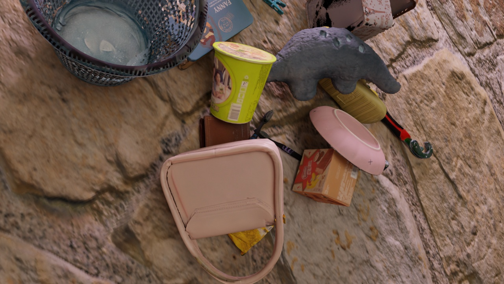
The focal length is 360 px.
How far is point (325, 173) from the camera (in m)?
0.69
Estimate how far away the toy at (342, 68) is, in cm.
71.3
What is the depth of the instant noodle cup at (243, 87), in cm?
64.6
